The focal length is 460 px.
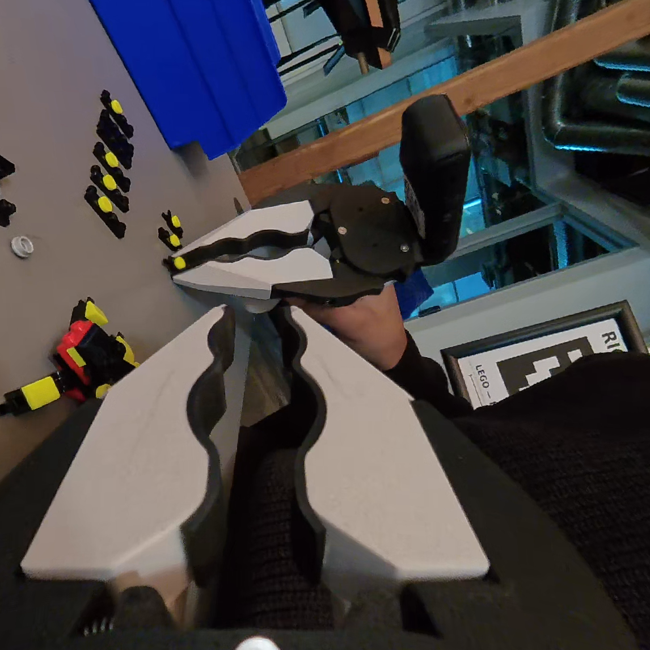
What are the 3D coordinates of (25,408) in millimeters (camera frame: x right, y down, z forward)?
(-94, 26, 131)

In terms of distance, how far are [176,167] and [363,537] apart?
36.7 centimetres

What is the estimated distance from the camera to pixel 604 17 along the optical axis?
8.457 feet

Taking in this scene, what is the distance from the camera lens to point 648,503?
0.218m

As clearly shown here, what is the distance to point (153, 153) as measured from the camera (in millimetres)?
330

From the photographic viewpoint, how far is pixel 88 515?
0.065 metres

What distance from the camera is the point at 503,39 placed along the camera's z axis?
450.1cm

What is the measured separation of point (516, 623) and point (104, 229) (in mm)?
234

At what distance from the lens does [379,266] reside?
0.303 metres

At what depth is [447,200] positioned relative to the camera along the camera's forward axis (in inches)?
10.83

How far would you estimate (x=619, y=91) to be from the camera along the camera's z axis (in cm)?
297.8

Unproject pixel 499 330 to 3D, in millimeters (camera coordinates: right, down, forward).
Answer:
(1128, 53, 3229)

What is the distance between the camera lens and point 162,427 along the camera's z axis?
0.273 feet

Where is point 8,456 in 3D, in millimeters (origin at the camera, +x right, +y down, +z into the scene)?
(-97, 40, 126)
